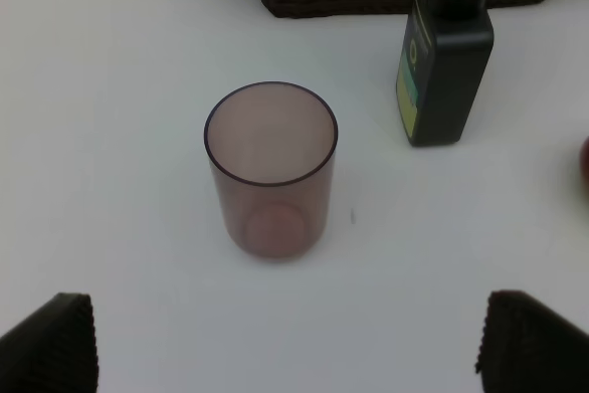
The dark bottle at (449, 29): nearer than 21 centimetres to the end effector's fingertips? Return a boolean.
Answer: false
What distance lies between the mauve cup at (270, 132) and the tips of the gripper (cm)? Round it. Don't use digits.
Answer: twenty-four centimetres
